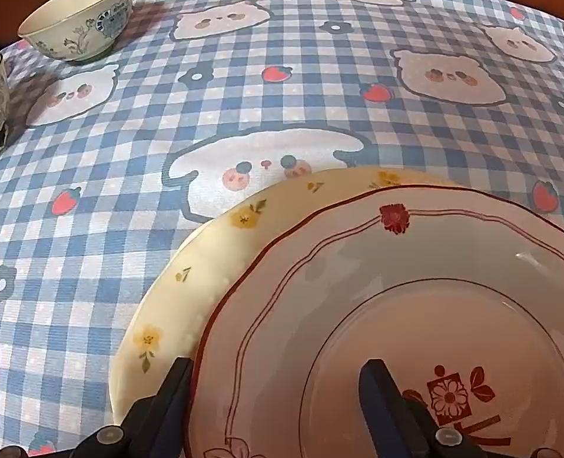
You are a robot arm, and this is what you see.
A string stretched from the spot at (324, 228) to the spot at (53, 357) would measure 15.6 centimetres.
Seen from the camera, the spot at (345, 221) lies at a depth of 12.9 centimetres.
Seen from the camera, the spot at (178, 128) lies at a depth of 23.8 centimetres.
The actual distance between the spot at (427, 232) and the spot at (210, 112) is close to 17.5 centimetres.
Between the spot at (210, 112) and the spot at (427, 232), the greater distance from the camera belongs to the spot at (210, 112).
